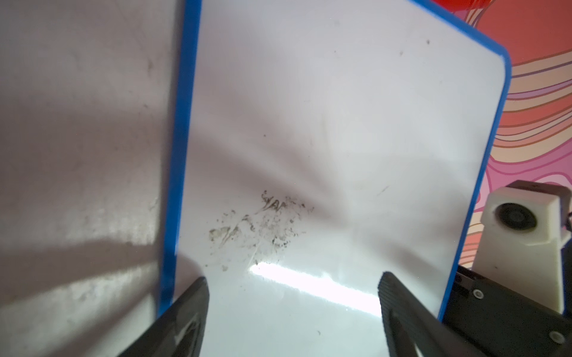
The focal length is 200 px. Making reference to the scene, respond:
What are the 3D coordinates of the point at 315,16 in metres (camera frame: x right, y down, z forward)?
(0.014, -0.070, 0.093)

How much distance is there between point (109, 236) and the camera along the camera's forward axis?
7.2 cm

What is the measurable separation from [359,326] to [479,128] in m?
0.158

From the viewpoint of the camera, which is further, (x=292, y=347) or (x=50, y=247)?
(x=292, y=347)

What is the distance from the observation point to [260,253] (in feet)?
0.380

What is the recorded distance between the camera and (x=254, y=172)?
0.102 m

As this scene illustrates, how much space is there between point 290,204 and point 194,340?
0.071m

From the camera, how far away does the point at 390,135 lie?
0.117 meters

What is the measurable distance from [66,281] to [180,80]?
0.075m

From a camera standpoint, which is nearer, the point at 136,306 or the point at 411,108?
the point at 136,306

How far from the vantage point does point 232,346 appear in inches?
4.68

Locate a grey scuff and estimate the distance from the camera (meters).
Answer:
(263,222), 0.112 meters

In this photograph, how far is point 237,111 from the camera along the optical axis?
0.298 feet

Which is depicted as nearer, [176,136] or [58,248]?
[58,248]

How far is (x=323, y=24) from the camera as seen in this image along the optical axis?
9.5 cm

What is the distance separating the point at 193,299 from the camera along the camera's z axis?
8.3cm

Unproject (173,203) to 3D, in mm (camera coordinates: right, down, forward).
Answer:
(-51, 12, 90)

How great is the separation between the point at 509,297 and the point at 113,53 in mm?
268
